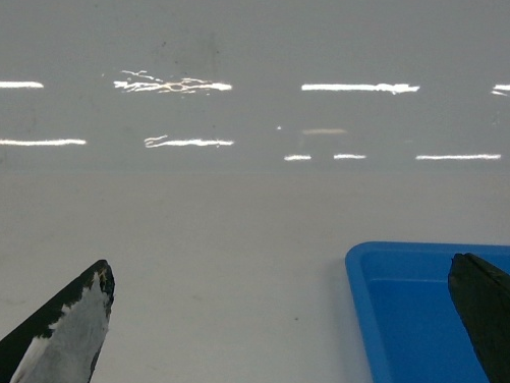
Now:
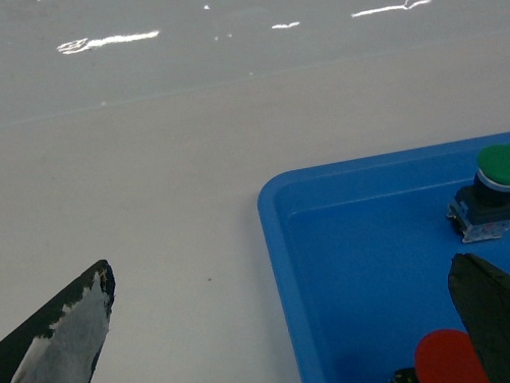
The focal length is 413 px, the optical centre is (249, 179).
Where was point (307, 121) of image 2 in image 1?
[388, 215]
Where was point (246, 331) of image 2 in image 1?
[328, 365]
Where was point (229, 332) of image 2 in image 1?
[312, 363]
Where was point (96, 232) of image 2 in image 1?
[199, 264]
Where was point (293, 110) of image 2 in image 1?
[375, 205]
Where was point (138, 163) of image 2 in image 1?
[238, 220]
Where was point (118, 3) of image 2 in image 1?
[244, 98]
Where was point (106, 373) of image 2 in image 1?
[199, 372]
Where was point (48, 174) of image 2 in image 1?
[162, 214]
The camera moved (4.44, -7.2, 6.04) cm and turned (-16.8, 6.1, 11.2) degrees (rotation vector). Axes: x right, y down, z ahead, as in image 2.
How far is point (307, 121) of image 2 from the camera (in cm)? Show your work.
Match in image 1: (388, 215)
Lens distortion: small
Corrected for the turn = (388, 215) rotated by (16.8, -6.1, -11.2) degrees = (336, 70)
Parallax in y = 70 - 121 = -51 px
Pixels from centre = 70 - 179 = -109 px
Depth = (focal length * move down - pixels from centre * move ahead) / parallax = (413 * (-7.2) - (-109) * 6.04) / (-51) = (-2973.6 - (-658.36)) / (-51) = -2315.24 / (-51) = 45.4 cm
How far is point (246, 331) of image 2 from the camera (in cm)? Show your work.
Match in image 1: (328, 365)
Lens distortion: small
Corrected for the turn = (328, 365) rotated by (16.8, -6.1, -11.2) degrees = (299, 219)
Parallax in y = 219 - 331 = -112 px
Pixels from centre = 219 - 179 = 40 px
Depth = (focal length * move down - pixels from centre * move ahead) / parallax = (413 * (-7.2) - 40 * 6.04) / (-112) = (-2973.6 - 241.6) / (-112) = -3215.2 / (-112) = 28.7 cm
